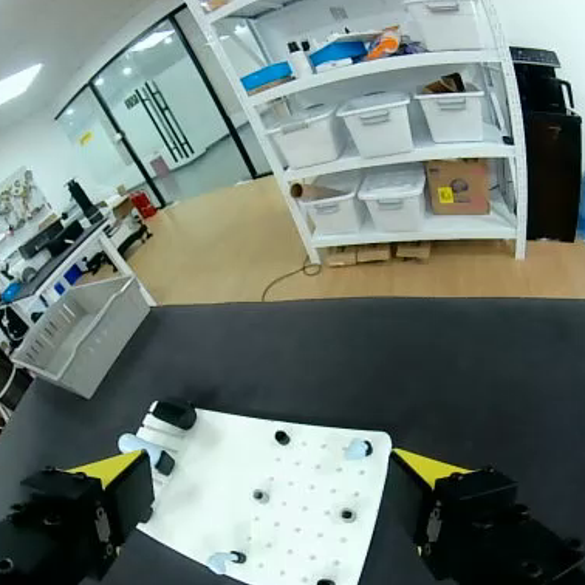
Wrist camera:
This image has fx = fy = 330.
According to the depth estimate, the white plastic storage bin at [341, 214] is 154 centimeters from the camera.
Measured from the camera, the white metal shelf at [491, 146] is 95 centimeters away.
